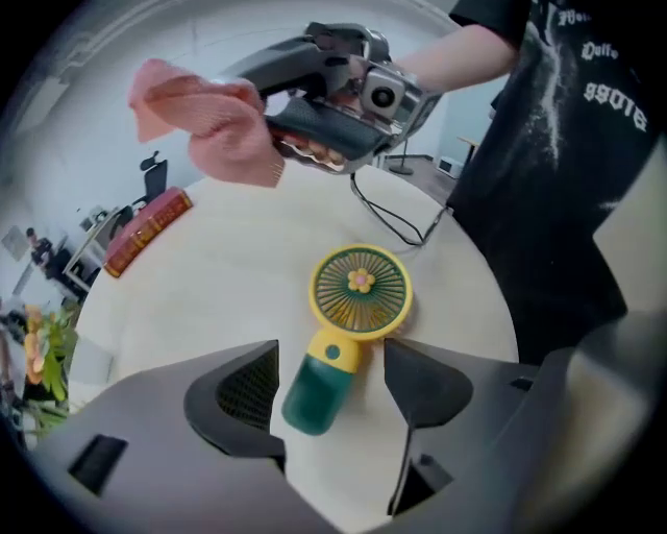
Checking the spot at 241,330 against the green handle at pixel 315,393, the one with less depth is the green handle at pixel 315,393.
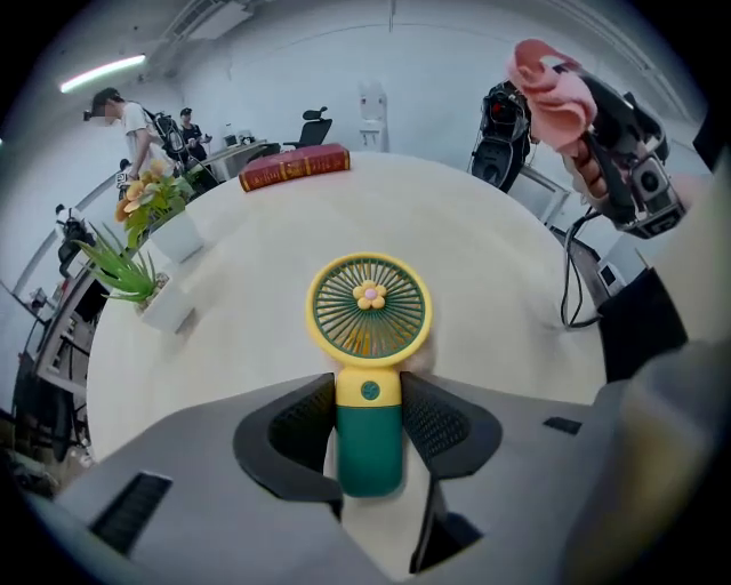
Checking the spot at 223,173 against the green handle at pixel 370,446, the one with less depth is the green handle at pixel 370,446.
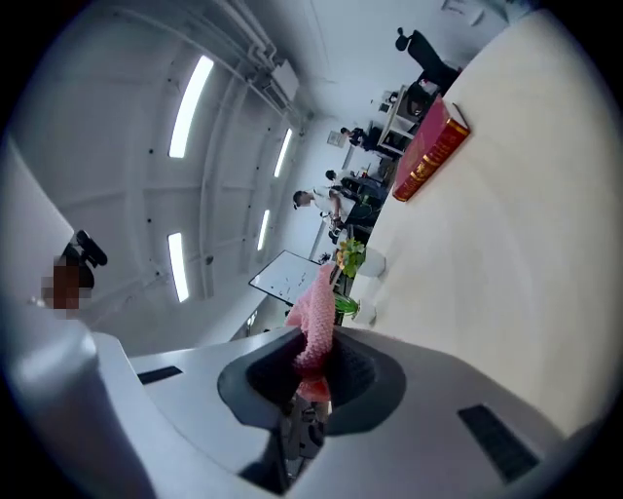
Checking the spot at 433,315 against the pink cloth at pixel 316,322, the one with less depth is the pink cloth at pixel 316,322.
